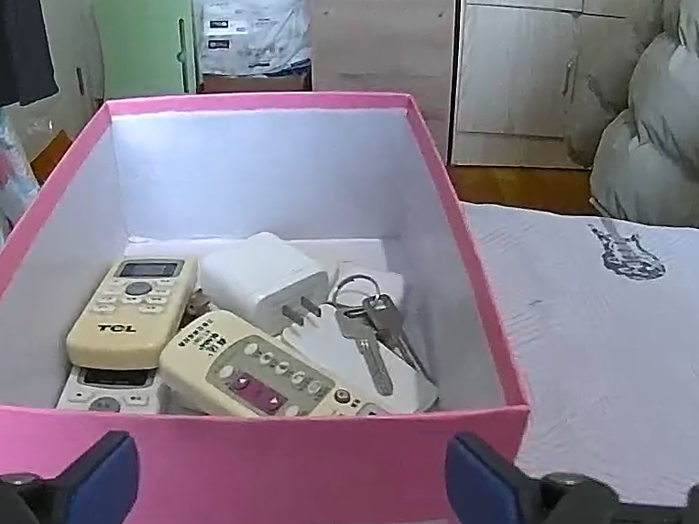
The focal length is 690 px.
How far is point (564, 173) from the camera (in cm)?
212.6
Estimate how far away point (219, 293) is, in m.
0.375
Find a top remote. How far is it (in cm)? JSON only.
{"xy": [133, 311], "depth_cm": 37.3}
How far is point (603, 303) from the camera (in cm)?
41.1
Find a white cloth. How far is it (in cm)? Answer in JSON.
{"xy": [689, 380], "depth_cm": 34.7}
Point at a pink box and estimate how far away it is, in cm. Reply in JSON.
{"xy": [220, 496], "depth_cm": 21.8}
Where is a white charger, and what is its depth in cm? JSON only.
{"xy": [265, 278], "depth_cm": 36.4}
